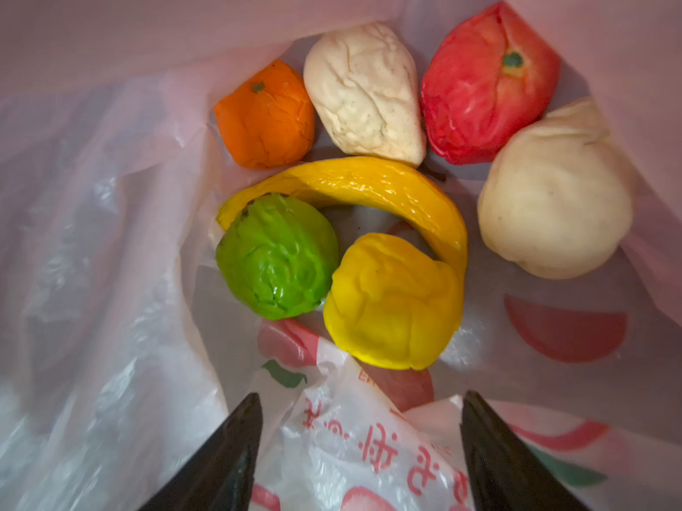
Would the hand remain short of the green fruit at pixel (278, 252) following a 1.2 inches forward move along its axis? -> yep
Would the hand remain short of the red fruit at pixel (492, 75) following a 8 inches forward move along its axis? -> nope
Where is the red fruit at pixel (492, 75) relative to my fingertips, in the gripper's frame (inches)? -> right by 2.5 inches, up by 3.7 inches and forward by 3.5 inches
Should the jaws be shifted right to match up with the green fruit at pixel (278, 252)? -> nope
